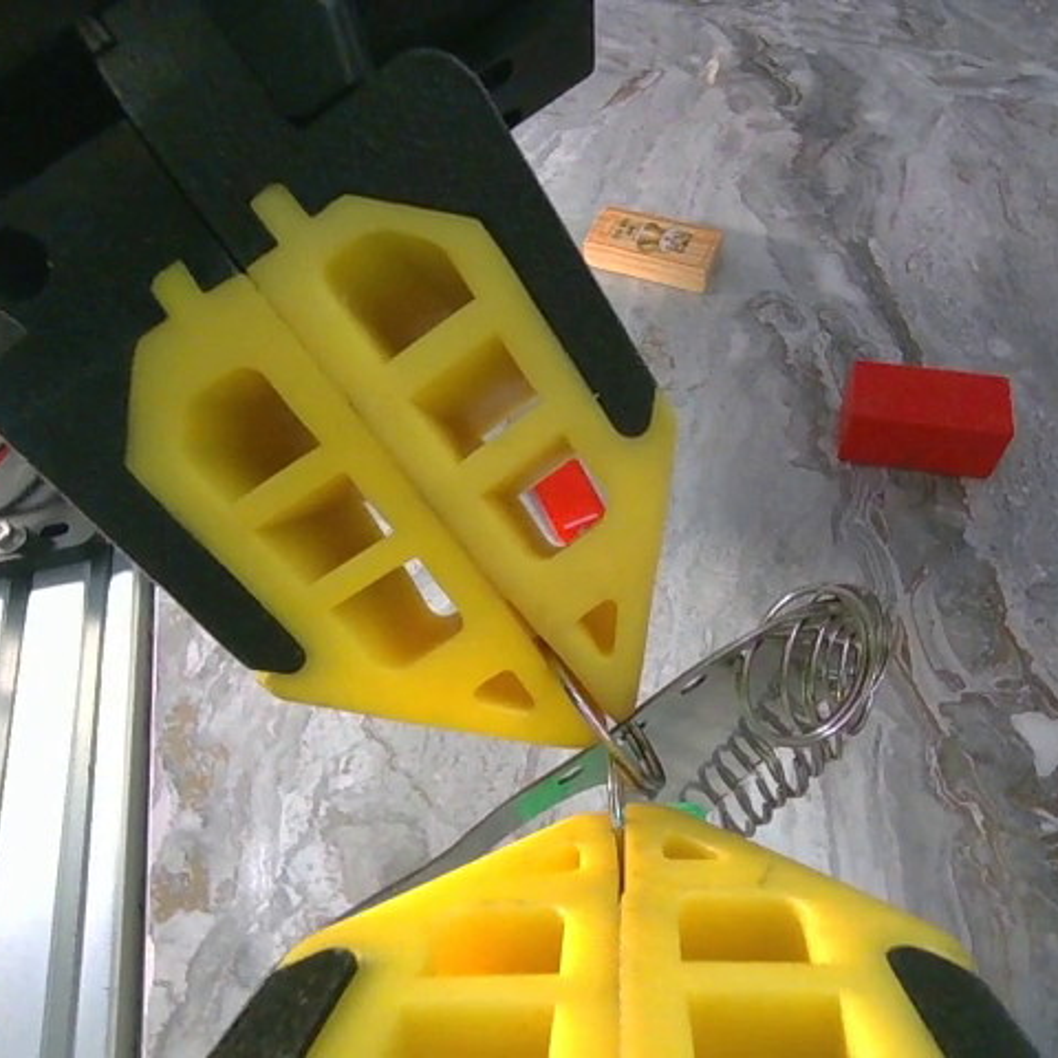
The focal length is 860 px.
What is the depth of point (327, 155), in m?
0.072
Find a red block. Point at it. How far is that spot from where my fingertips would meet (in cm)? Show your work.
Where the fingertips would meet: at (621, 855), depth ≈ 9.3 cm
Red block: at (933, 419), depth ≈ 32.1 cm
Forward = object depth - fingertip depth = 32.1 - 9.3 = 22.8 cm
Right of the fingertips ≈ 11.9 cm
Down from the fingertips ≈ -7.7 cm
Straight-line distance = sqrt(forward^2 + right^2 + down^2) = sqrt(22.8^2 + 11.9^2 + (-7.7)^2) = 26.8 cm
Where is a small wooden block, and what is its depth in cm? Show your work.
Pixel: (635, 243)
Opposite edges: (590, 232), (712, 262)
Size in the image = sqrt((712 - 590)^2 + (262 - 232)^2) = 126 px
True size ≈ 6.0 cm
Distance from the camera = focal length * true size / size in the image = 860 * 6.0 / 126 = 41.0 cm
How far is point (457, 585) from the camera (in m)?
0.088
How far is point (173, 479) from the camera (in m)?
0.079
